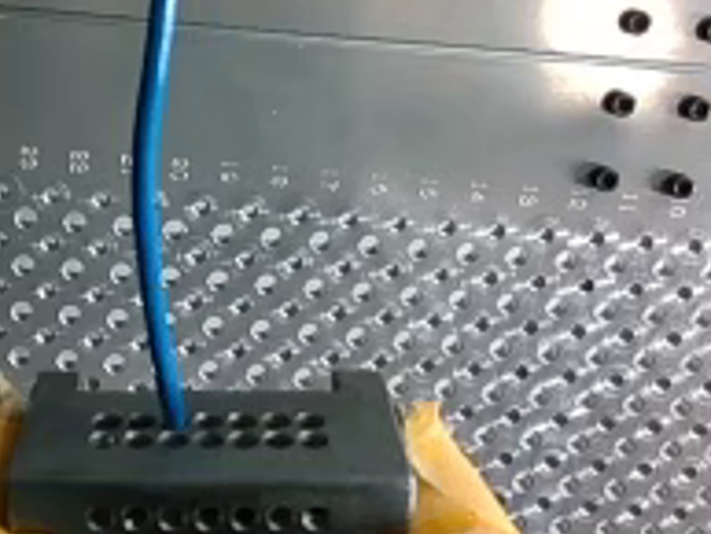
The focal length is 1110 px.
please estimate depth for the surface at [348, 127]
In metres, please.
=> 0.440
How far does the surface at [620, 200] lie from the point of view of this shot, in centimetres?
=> 46.6
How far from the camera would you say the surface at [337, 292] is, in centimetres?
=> 45.9
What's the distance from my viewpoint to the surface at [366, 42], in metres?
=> 0.432
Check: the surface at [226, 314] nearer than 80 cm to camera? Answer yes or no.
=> yes
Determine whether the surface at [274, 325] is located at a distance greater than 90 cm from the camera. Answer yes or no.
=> no
